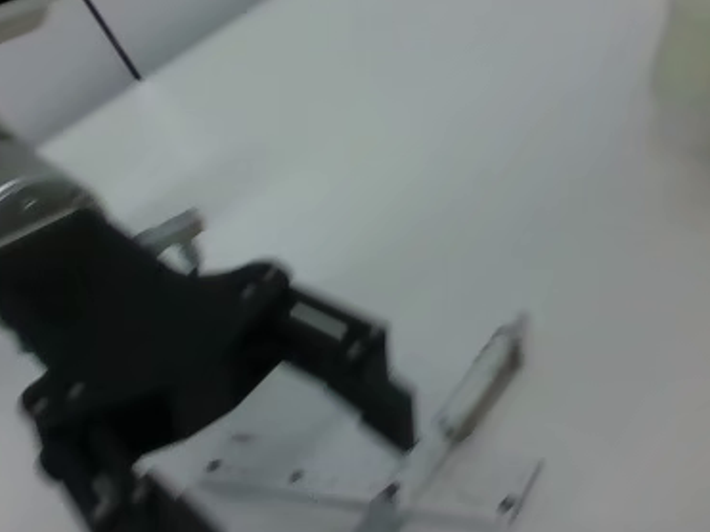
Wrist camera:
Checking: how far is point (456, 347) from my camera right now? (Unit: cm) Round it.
47 cm.

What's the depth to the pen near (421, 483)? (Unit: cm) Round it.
42 cm.

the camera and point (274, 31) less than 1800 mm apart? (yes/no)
Yes.

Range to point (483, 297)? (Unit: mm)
485 mm.

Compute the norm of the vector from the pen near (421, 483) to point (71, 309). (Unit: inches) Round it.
6 in.

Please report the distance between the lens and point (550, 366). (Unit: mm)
439 mm.

